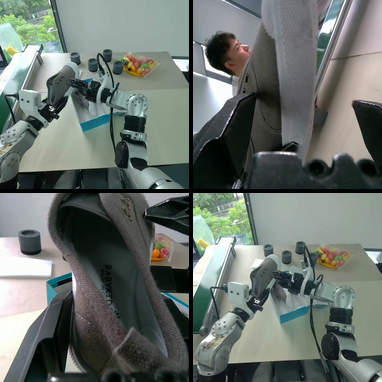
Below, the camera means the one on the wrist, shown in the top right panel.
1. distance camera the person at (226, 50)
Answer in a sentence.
The distance from the camera to the person at (226, 50) is 86.7cm.
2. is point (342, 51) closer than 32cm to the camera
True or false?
false
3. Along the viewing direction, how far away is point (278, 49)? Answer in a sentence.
Looking through the camera, point (278, 49) is about 7.1cm away.
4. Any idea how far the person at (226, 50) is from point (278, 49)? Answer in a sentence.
Between the person at (226, 50) and point (278, 49), the distance is 89.0cm.
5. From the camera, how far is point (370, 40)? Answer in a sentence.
Point (370, 40) is at a depth of 34.9cm.
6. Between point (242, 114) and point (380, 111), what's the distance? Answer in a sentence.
The straight-line distance between point (242, 114) and point (380, 111) is 6.7cm.
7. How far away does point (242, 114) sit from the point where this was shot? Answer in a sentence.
The range from the camera to point (242, 114) is 7.5cm.
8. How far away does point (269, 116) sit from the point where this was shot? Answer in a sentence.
The estimated depth of point (269, 116) from the camera is 10.6cm.
